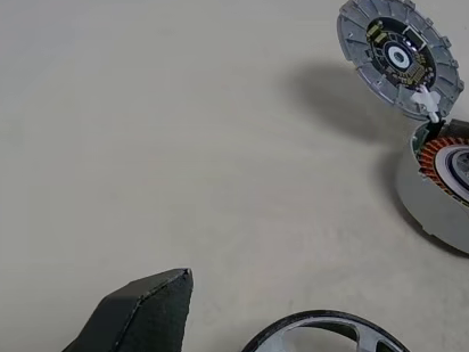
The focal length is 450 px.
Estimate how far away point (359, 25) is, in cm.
21.3
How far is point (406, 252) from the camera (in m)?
0.194
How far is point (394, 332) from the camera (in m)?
0.164
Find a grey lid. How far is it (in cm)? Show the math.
Pixel: (393, 46)
Opposite edges: (348, 2), (451, 105)
Apparent size = sqrt((451 - 348)^2 + (105 - 2)^2) = 146 px
Physical size: about 7.2 cm
Depth = focal length * physical size / apparent size = 450 * 7.2 / 146 = 22.2 cm
